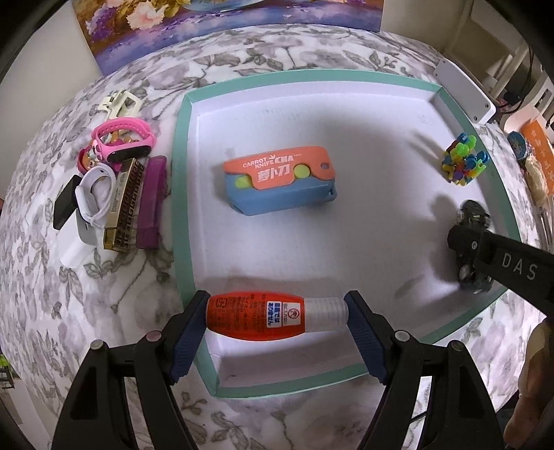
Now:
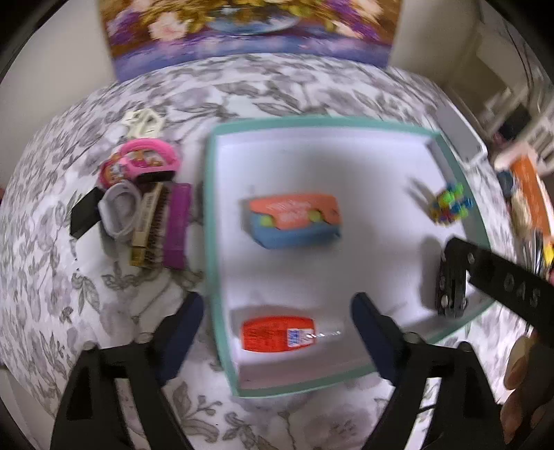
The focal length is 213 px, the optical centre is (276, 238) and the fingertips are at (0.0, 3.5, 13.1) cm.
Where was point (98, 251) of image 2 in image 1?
[75, 239]
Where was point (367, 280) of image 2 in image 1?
[370, 248]
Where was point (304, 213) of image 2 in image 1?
[287, 168]
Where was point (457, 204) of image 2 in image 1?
[472, 157]
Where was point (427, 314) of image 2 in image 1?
[447, 290]
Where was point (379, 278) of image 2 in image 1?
[385, 245]
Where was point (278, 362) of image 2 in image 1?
[268, 353]
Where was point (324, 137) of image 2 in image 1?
[312, 93]
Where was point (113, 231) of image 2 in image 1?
[89, 215]
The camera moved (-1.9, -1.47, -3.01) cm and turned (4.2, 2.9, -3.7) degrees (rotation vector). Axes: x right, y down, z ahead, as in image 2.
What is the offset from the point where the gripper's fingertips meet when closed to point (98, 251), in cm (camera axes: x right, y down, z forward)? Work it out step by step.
Same point in image 1: (75, 239)
Lens distortion: too large to triangulate
Estimated depth ≈ 14.6 cm
Right of the camera ≈ -16.5 cm
Down from the camera ≈ 1.3 cm
From the fingertips = (right, down, depth) − fingertips = (-16.5, 1.3, 14.6) − (0.0, 3.5, 13.1) = (-16.5, -2.2, 1.5) cm
Between the fingers? no
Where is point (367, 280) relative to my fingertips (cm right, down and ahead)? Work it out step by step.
Same point in image 1: (370, 248)
Lens distortion: too large to triangulate
Estimated depth ≈ 17.0 cm
Right of the camera ≈ 7.9 cm
Down from the camera ≈ 3.7 cm
From the fingertips = (right, down, depth) − fingertips = (7.9, 3.7, 17.0) − (0.0, 3.5, 13.1) = (7.9, 0.2, 3.9) cm
Between the fingers? no
